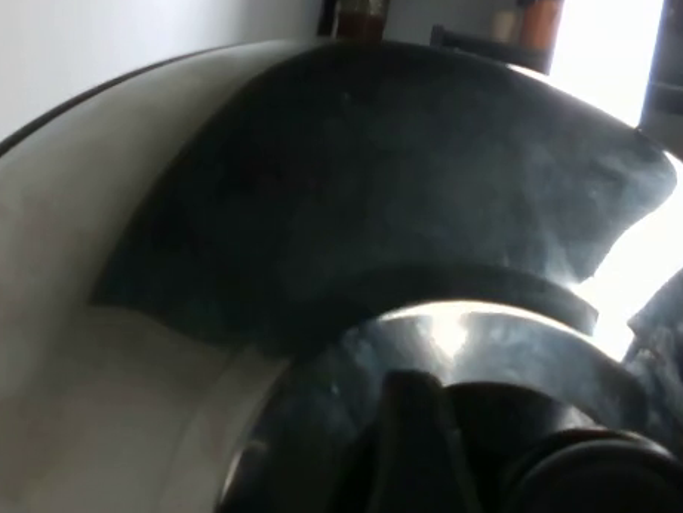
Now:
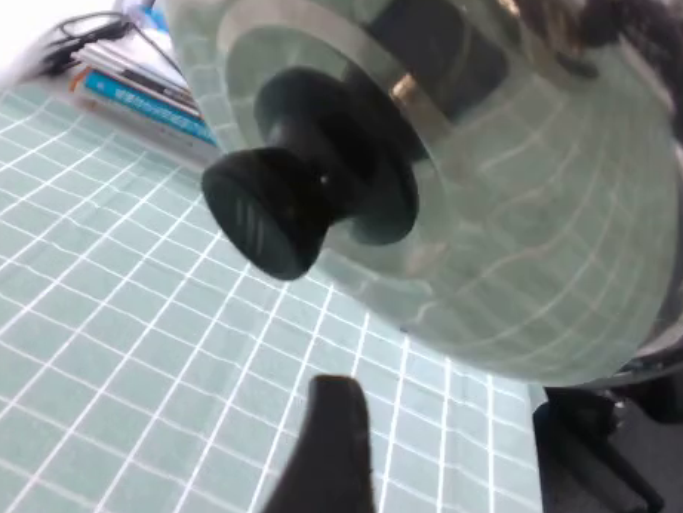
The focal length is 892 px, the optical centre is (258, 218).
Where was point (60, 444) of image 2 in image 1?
out of view
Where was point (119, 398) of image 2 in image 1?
out of view
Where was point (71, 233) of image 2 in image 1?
out of view
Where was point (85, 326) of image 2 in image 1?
out of view
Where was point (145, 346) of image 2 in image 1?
out of view
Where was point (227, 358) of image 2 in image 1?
out of view
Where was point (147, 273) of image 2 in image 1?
out of view
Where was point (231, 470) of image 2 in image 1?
out of view
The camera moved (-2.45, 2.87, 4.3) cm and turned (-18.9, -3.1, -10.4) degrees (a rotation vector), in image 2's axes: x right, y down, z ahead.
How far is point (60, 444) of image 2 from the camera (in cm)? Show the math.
In image 1: out of view, so can't triangulate
Estimated depth ≈ 52.9 cm
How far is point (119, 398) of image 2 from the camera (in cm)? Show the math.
In image 1: out of view, so can't triangulate
Estimated depth ≈ 58.7 cm
